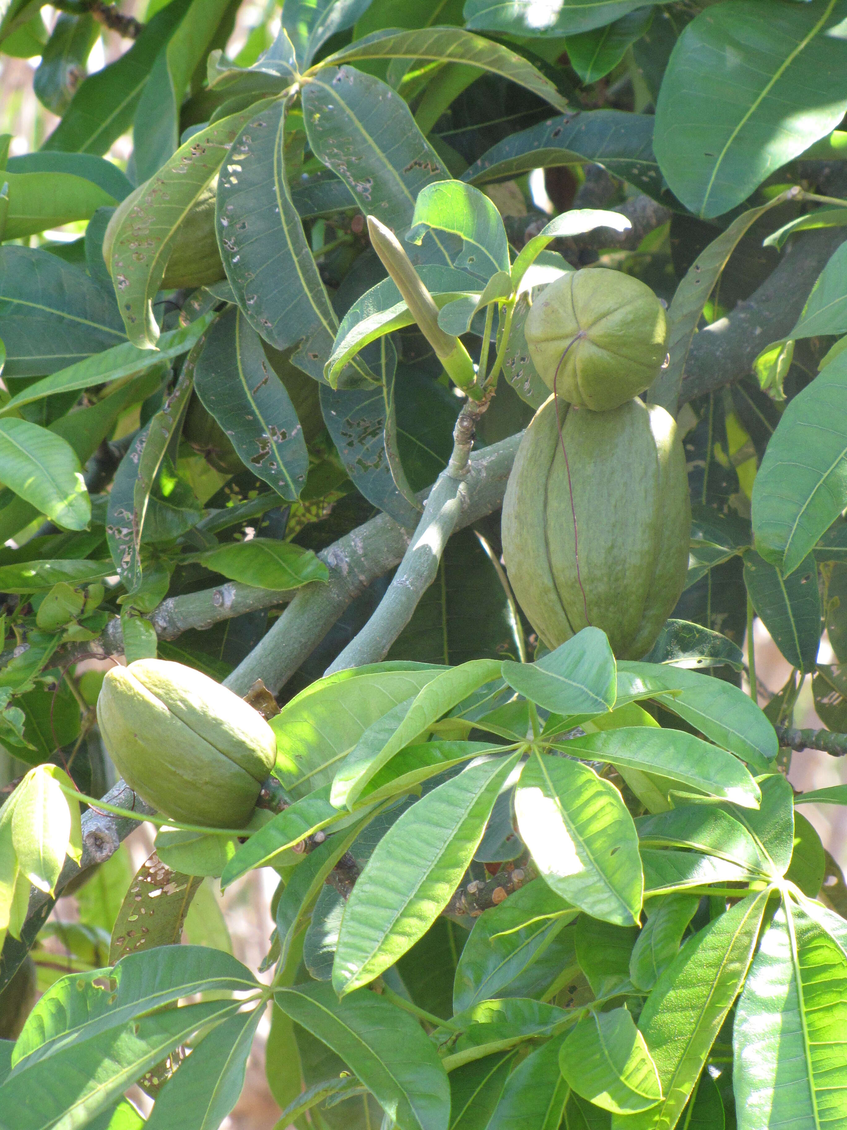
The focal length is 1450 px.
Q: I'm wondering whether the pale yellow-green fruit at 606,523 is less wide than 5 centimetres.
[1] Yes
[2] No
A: [2] No
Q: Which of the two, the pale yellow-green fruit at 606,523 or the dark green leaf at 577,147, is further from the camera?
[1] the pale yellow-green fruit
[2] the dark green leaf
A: [2] the dark green leaf
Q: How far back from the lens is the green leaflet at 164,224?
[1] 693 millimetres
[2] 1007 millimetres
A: [1] 693 millimetres
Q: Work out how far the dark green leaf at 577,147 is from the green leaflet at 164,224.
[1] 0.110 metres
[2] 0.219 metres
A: [2] 0.219 metres
